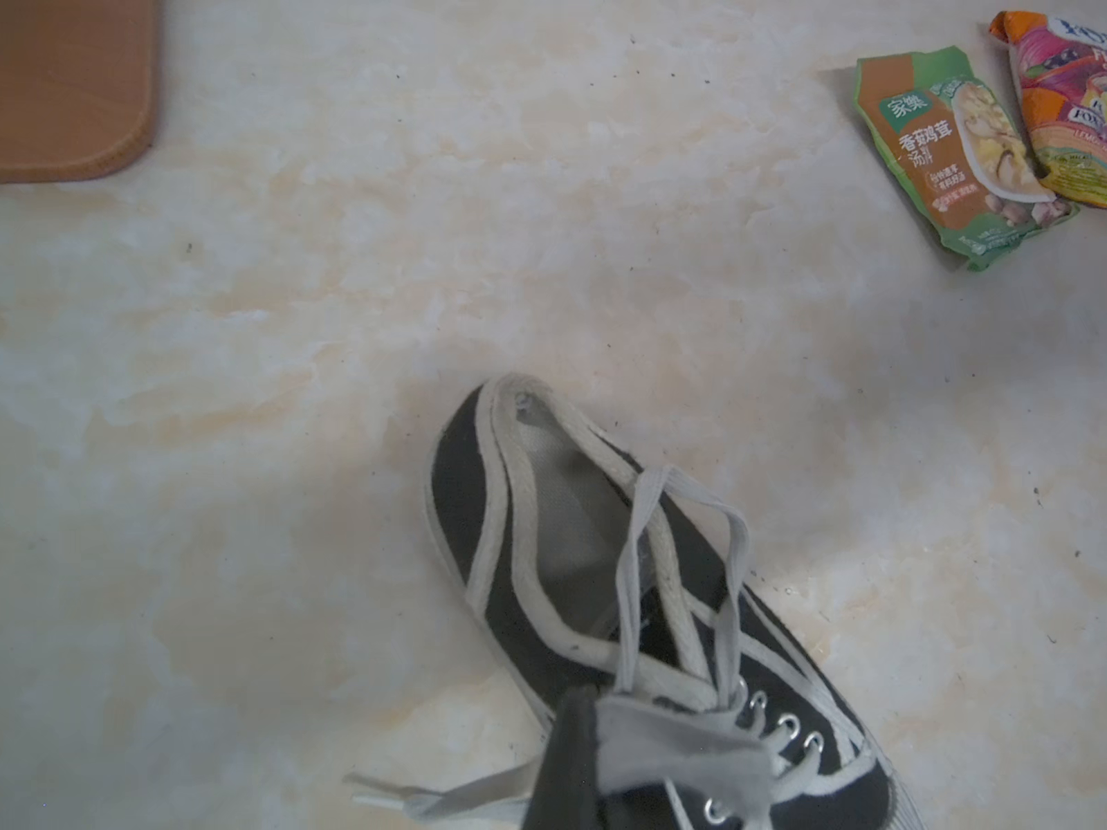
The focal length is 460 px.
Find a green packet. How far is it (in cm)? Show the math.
Location: (948, 142)
Opposite edges: (885, 56), (1021, 241)
Apparent size = √((1021 − 885)² + (241 − 56)²) = 230 px
Physical size ≈ 14.2 cm
Depth = focal length × physical size ÷ apparent size = 460 × 14.2 ÷ 230 = 28.4 cm
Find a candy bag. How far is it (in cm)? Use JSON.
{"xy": [1105, 142], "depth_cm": 30.5}
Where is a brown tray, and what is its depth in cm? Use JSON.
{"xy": [30, 79], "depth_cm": 20.1}
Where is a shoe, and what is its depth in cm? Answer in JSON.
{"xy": [644, 583], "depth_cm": 13.0}
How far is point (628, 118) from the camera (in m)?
0.27
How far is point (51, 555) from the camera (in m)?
0.17
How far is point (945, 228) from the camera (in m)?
0.28
